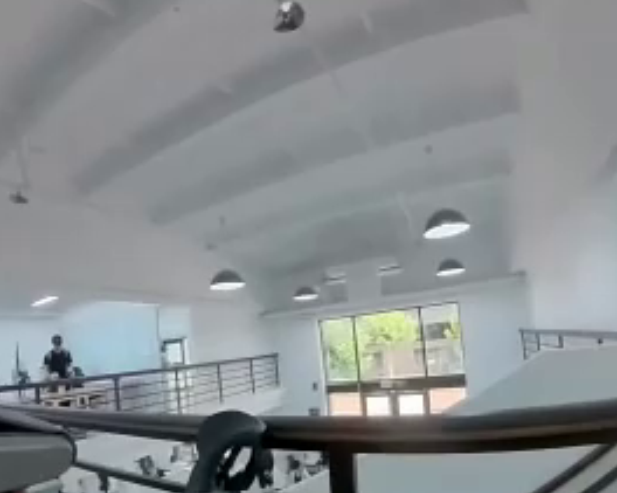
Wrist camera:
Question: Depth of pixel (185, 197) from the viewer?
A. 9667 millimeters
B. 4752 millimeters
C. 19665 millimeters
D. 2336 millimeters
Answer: B.

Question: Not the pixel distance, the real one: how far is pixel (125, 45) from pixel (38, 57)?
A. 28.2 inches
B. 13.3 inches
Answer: A.

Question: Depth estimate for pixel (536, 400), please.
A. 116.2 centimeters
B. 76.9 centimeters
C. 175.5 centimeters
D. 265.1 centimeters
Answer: C.

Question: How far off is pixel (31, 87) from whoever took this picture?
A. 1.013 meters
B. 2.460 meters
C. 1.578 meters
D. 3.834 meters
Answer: B.

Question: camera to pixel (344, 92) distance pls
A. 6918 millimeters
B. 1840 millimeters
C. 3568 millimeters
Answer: C.

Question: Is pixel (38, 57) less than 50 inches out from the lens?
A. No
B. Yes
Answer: A.

